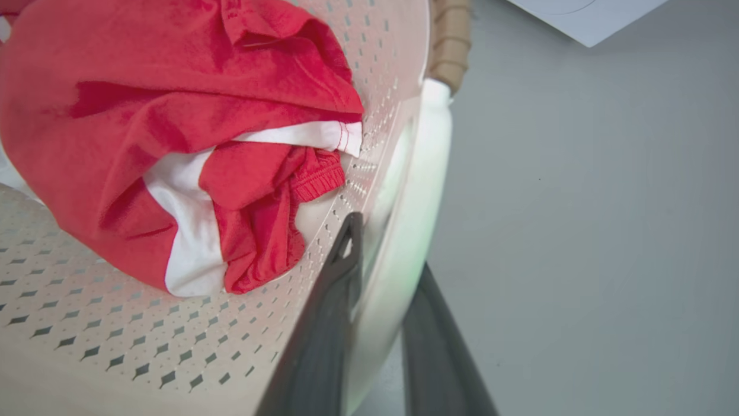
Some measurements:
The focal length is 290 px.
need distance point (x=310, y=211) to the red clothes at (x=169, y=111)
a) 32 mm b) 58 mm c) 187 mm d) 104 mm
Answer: d) 104 mm
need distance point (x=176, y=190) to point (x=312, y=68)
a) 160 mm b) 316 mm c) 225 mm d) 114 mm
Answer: d) 114 mm
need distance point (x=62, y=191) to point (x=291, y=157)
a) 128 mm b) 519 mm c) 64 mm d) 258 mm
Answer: a) 128 mm
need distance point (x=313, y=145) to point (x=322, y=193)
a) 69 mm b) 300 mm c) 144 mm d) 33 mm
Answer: d) 33 mm
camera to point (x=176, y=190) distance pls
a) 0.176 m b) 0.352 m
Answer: a) 0.176 m
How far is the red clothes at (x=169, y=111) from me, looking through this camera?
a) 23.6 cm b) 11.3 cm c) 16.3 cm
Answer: c) 16.3 cm
